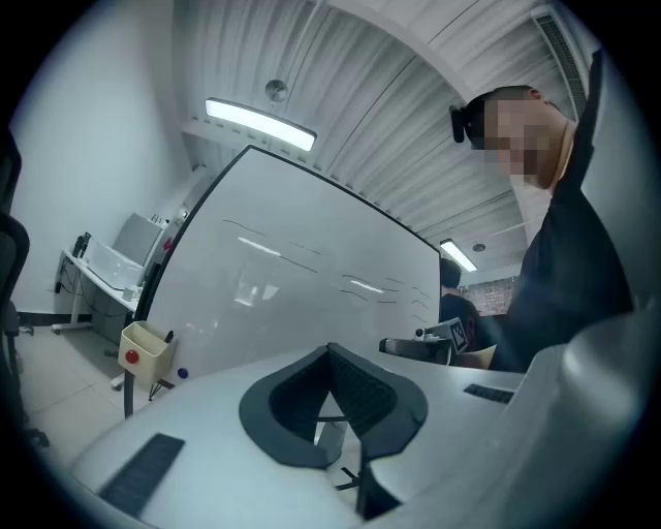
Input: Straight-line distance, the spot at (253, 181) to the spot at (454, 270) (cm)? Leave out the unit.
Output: 119.4
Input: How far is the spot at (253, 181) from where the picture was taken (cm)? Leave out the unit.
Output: 47.6
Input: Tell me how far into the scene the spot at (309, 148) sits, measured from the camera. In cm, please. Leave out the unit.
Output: 118.0
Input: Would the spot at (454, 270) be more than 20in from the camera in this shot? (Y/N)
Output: Y
